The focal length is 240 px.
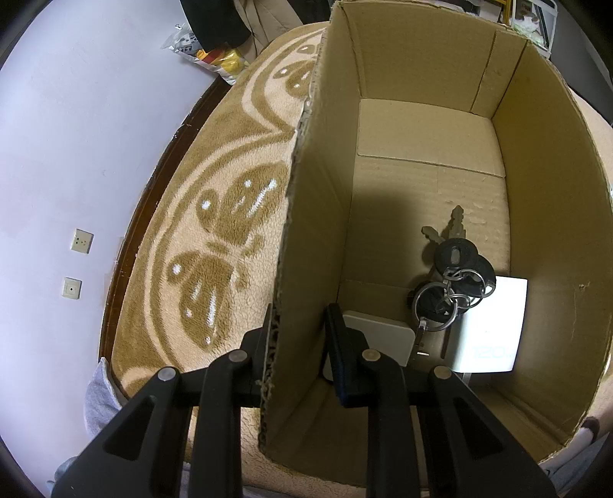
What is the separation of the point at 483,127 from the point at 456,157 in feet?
0.180

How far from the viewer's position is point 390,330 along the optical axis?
129 mm

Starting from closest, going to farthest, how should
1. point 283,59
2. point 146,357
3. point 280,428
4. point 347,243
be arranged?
point 280,428, point 347,243, point 146,357, point 283,59

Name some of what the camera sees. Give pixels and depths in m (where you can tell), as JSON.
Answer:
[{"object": "wall", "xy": [76, 153]}, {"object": "flat white pack", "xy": [494, 330], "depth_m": 0.103}, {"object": "small white block", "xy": [379, 337], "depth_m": 0.130}, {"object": "open cardboard box", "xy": [421, 180], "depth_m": 0.160}]

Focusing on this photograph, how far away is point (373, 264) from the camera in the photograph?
6.25 inches

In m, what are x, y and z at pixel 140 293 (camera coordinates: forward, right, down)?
(0.244, -0.205, 0.054)

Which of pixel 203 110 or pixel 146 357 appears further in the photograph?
pixel 203 110

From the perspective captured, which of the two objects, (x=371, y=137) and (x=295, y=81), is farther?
(x=295, y=81)

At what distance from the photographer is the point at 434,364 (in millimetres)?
129

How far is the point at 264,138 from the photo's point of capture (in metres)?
0.235

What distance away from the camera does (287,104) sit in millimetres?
239

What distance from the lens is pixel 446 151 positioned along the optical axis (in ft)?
0.514

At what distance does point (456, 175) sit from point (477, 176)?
2.1 cm

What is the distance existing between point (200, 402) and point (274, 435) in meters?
0.039

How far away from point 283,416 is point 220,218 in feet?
0.631

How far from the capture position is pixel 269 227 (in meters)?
0.196

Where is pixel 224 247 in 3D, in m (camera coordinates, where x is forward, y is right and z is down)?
(0.215, -0.074, -0.003)

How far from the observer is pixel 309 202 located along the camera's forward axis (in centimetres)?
8.3
